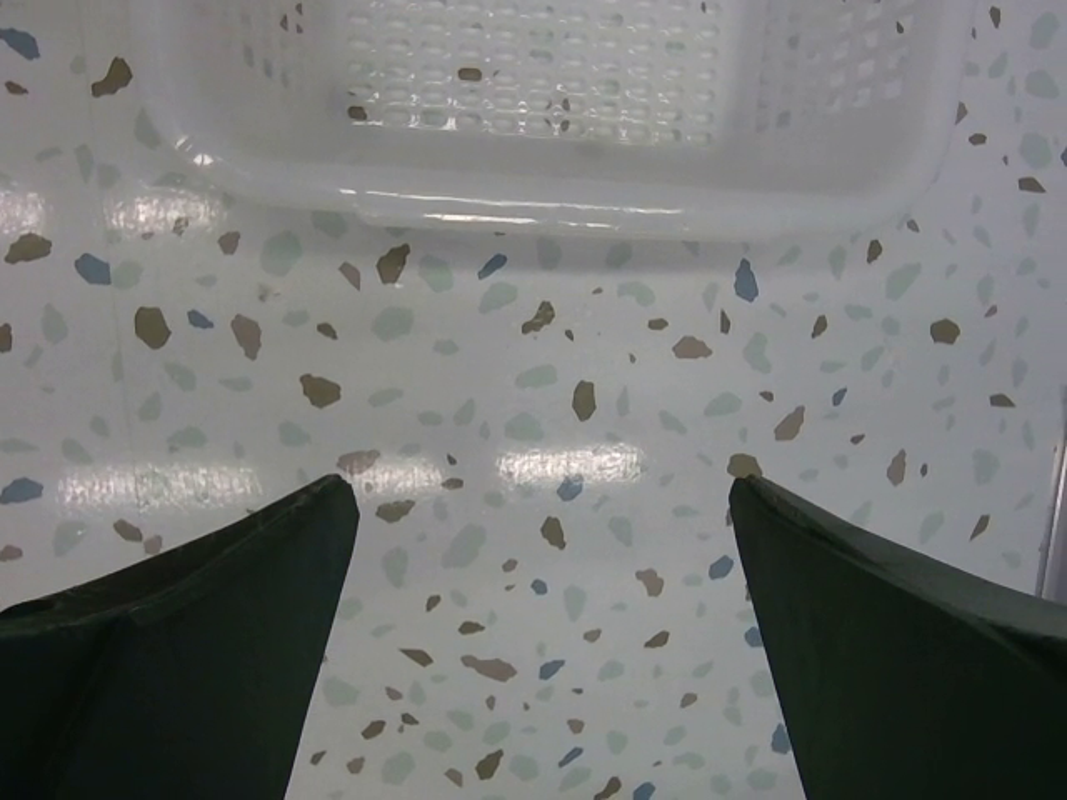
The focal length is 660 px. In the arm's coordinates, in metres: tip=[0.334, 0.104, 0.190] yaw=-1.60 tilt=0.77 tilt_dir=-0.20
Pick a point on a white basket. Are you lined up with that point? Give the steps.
White basket: at (636, 117)
Spot straight below the gripper: (485, 401)
Gap right in the image ≈ 0.072 m
Gap up in the image ≈ 0.135 m
Image right, in the arm's axes = (cos(yaw), sin(yaw)) = (cos(-1.60), sin(-1.60)) = (-0.029, -1.000)
Image up, in the arm's axes = (-sin(yaw), cos(yaw)) = (1.000, -0.029)
Move = gap right × image right + gap up × image up = 0.072 × (-0.029, -1.000) + 0.135 × (1.000, -0.029) = (0.133, -0.076) m
Target = tip + move = (0.334, 0.104) + (0.133, -0.076) = (0.467, 0.028) m
Length of the move = √(0.133² + (-0.076)²) = 0.153 m
Lined up (within 0.02 m)? 0.153 ≥ 0.02, so no
